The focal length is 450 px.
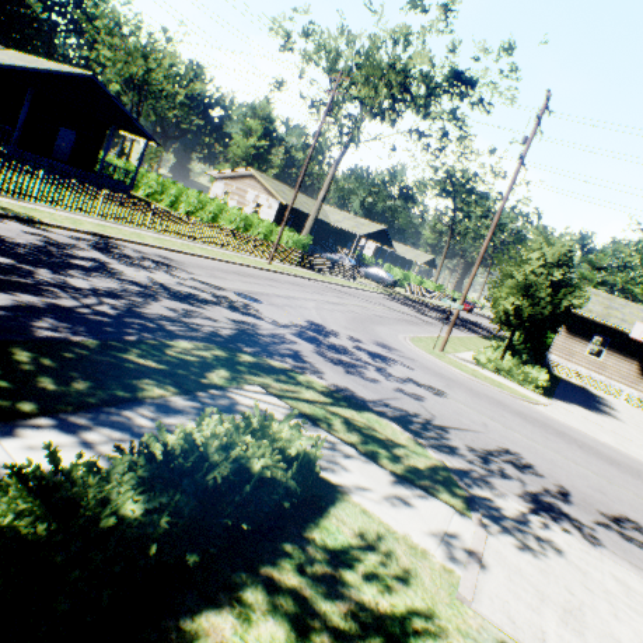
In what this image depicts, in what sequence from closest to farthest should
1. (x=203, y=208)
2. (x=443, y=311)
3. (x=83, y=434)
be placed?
(x=83, y=434), (x=203, y=208), (x=443, y=311)

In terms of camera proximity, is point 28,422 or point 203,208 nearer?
point 28,422

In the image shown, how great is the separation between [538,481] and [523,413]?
5.76 meters

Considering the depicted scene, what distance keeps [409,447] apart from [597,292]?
31725 mm

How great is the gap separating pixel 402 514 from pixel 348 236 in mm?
57944

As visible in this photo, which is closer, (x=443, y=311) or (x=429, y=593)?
(x=429, y=593)

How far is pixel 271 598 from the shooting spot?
4.12 metres

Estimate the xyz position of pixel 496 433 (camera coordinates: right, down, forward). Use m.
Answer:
(4.46, 2.81, 11.24)

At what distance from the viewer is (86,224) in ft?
56.5

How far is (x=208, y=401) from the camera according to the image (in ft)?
23.1

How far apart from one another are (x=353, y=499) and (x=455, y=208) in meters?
62.9

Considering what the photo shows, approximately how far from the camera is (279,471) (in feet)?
16.9

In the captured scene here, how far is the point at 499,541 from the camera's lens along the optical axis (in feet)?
20.5

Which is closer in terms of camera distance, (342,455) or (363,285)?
(342,455)

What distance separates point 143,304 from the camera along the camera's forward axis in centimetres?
1073

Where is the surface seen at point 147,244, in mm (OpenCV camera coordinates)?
(-6841, -3116, 18269)

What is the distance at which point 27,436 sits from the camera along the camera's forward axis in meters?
4.87

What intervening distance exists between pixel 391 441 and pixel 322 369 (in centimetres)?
335

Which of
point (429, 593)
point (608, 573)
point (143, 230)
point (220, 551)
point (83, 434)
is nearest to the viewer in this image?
point (220, 551)

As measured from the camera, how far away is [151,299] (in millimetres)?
11423

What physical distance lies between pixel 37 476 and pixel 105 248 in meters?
13.4

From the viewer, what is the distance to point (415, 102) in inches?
1309

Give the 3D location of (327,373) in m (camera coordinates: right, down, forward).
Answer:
(0.17, 1.21, 10.85)
